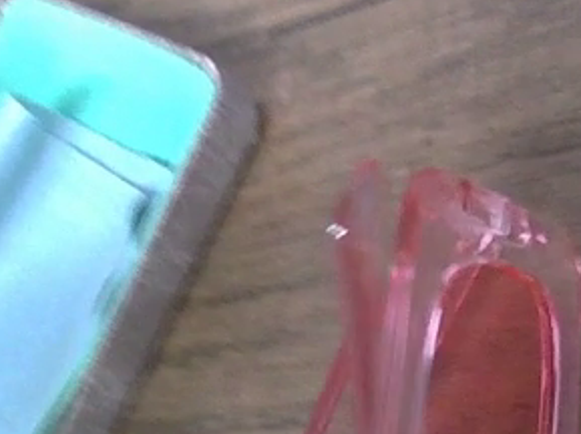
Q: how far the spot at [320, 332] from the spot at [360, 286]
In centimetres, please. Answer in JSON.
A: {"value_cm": 2.0}
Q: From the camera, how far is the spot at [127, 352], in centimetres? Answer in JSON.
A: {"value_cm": 15.1}
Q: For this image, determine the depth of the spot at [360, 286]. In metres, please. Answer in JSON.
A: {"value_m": 0.126}
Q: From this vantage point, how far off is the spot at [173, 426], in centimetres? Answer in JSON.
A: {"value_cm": 15.2}
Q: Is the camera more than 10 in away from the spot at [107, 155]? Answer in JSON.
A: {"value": false}
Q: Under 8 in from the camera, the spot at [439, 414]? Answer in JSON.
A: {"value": true}
